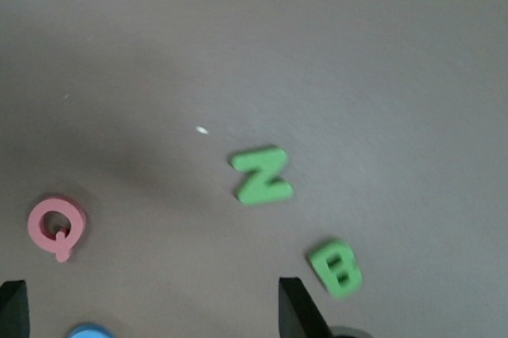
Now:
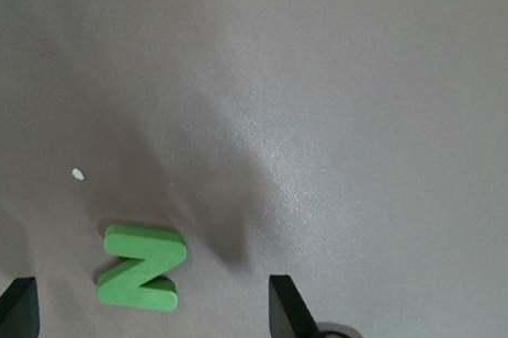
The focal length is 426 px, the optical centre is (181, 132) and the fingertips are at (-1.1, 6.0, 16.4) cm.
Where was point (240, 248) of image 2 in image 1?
[322, 146]
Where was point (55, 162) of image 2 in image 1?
[185, 128]
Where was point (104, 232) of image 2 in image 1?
[231, 160]
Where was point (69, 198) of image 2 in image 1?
[202, 146]
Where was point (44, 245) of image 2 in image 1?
[196, 182]
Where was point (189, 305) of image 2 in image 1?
[301, 190]
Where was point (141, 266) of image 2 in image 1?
[262, 174]
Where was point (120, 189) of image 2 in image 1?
[230, 131]
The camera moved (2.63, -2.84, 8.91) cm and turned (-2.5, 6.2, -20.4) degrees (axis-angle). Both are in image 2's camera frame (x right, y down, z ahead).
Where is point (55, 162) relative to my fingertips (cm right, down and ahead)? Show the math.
Same point in image 1: (185, 128)
Lens distortion: small
With the camera's turn undone = (185, 128) rotated by (2.5, -6.2, 20.4) degrees = (144, 103)
Shift in x = 144 − 55 = 89 px
Pixels from centre = 144 − 181 = -37 px
Depth = (focal length × move right − pixels from centre × move ahead) / shift = (426 × 2.63 − (-37) × 8.91) / 89 = (1120.38 − (-329.67)) / 89 = 1450.05 / 89 = 16.3 cm
Right of the camera = (x − centre x) × depth / focal length = (55 − 181) × 16.3 / 426 = -4.8 cm
Down from the camera = (y − centre y) × depth / focal length = (162 − 132) × 16.3 / 426 = 1.1 cm
From the fingertips = (right, down, depth) − fingertips = (-4.8, 1.1, 16.3) − (-1.1, 6.0, 16.4) = (-3.7, -4.9, -0.1) cm
If I closed now, would that point be between the fingertips? no
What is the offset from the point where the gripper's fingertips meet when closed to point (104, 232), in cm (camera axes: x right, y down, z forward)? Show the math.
Same point in image 1: (231, 160)
Lens distortion: small
With the camera's turn undone = (231, 160) rotated by (2.5, -6.2, 20.4) degrees = (176, 149)
Shift in y = 149 − 232 = -83 px
Pixels from centre = 149 − 132 = 17 px
Depth = (focal length × move down − pixels from centre × move ahead) / shift = (426 × (-2.84) − 17 × 8.91) / (-83) = (-1209.84 − 151.47) / (-83) = -1361.31 / (-83) = 16.4 cm
Right of the camera = (x − centre x) × depth / focal length = (104 − 181) × 16.4 / 426 = -3.0 cm
Down from the camera = (y − centre y) × depth / focal length = (232 − 132) × 16.4 / 426 = 3.8 cm
From the fingertips = (right, down, depth) − fingertips = (-3.0, 3.8, 16.4) − (-1.1, 6.0, 16.4) = (-1.9, -2.2, 0.0) cm
If I closed now, would that point be between the fingertips? no
